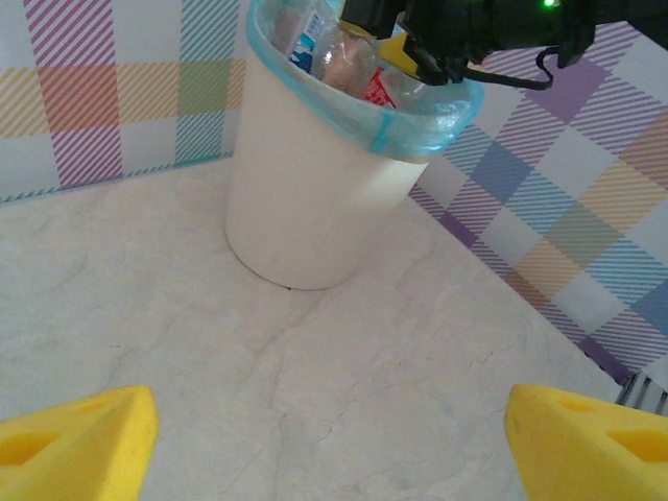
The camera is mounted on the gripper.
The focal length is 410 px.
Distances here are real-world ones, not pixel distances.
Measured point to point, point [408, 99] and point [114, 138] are 42.2 cm apart.
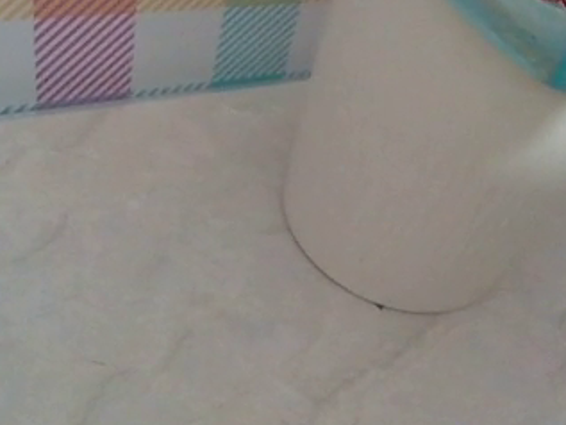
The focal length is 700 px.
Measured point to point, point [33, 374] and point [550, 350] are 41.5 cm apart.
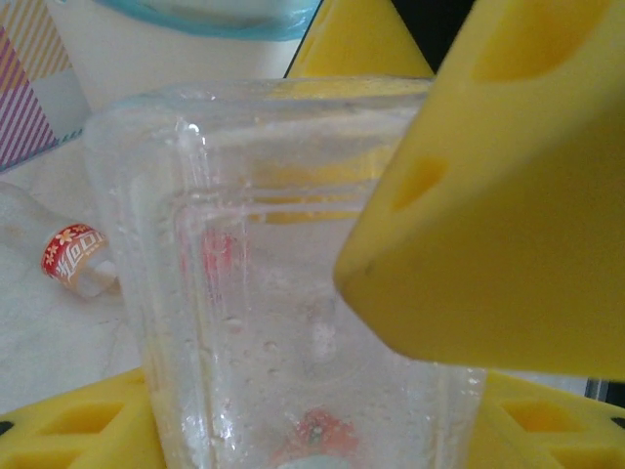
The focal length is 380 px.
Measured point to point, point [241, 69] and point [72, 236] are 22.8 cm apart.
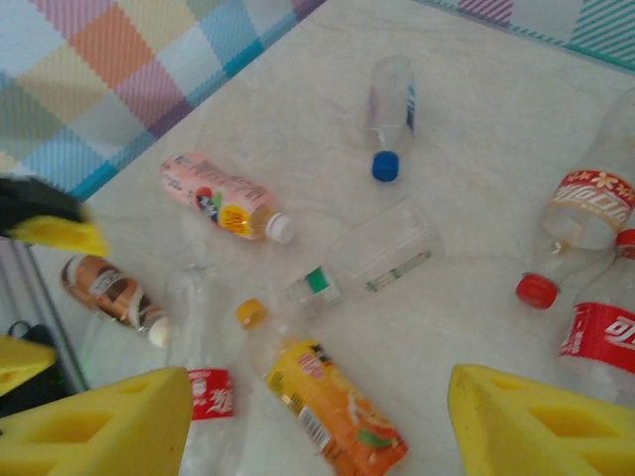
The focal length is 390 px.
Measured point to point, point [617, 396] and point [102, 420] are 33.2 cm apart.
